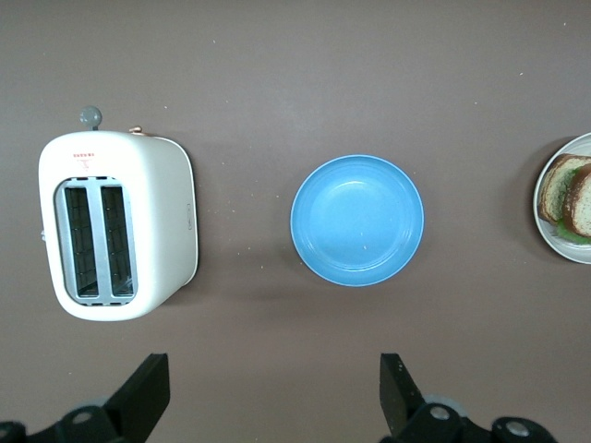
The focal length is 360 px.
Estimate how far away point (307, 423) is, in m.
0.61
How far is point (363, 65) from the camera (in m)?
0.52
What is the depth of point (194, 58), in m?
0.53
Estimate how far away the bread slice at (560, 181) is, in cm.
50.4
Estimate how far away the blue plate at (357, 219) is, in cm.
54.0
